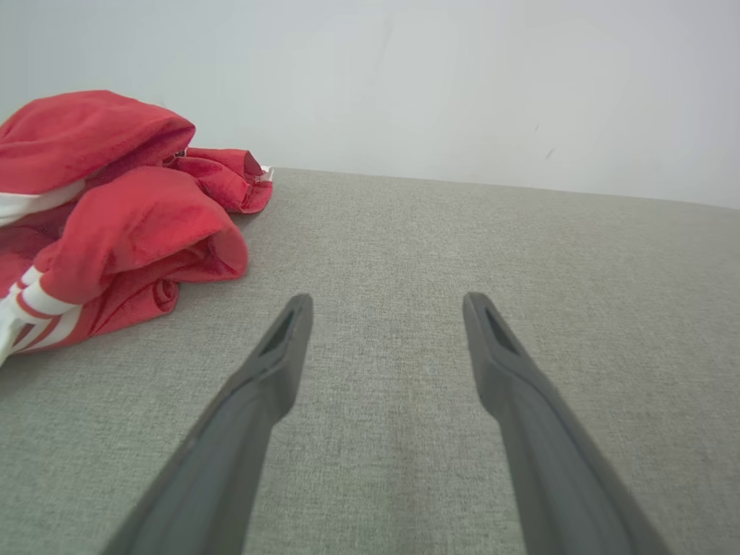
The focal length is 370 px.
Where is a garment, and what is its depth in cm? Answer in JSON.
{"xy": [68, 231], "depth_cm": 15.7}
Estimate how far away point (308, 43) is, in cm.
51.7
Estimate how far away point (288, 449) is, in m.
0.169
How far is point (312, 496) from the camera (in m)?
0.157
